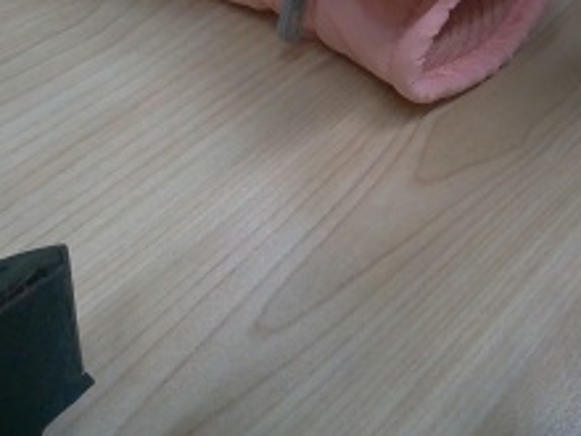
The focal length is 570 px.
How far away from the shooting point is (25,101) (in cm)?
17.2

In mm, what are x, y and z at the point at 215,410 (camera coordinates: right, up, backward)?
(-15, -38, -112)

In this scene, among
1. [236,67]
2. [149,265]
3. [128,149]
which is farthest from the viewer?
[236,67]

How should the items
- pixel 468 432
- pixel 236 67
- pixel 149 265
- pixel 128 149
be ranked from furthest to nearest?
pixel 236 67
pixel 128 149
pixel 149 265
pixel 468 432

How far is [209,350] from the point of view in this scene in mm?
120

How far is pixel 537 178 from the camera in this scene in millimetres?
149

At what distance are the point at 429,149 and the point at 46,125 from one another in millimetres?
108

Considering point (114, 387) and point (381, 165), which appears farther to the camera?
point (381, 165)

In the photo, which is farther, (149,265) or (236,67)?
(236,67)

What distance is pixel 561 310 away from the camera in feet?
0.41

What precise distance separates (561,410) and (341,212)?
66 mm

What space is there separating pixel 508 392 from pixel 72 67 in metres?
0.15

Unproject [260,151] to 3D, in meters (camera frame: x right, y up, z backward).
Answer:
(-0.008, 0.018, -0.157)

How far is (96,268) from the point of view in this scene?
5.29 inches

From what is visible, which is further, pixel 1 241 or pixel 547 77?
pixel 547 77

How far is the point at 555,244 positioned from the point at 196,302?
0.282 ft

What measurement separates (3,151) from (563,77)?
165mm

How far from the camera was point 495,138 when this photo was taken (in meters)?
0.16

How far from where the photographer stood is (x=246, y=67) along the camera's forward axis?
0.18 meters

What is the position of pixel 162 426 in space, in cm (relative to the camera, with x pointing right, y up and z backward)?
(-2.5, -4.1, -11.0)

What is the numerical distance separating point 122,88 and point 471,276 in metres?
0.12

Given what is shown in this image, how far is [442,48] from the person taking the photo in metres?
0.17

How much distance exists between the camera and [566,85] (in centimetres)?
17.3
